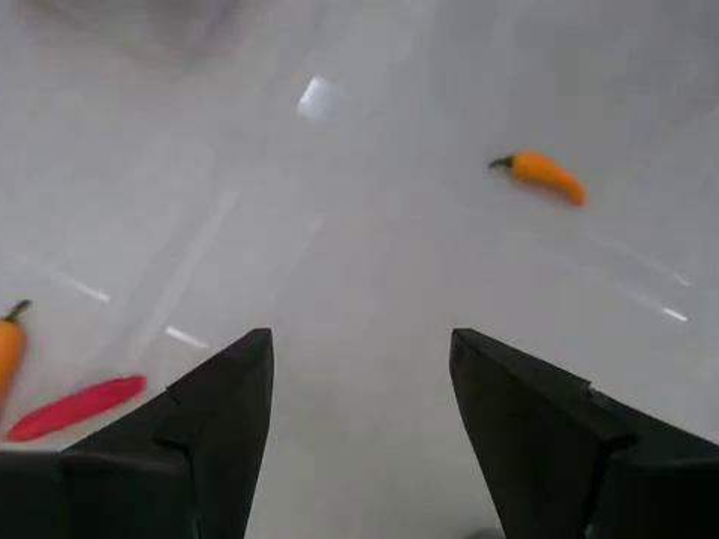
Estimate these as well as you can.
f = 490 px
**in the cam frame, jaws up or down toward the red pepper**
down

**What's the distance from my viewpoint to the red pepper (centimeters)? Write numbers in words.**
twenty-one centimetres

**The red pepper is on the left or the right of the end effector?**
left

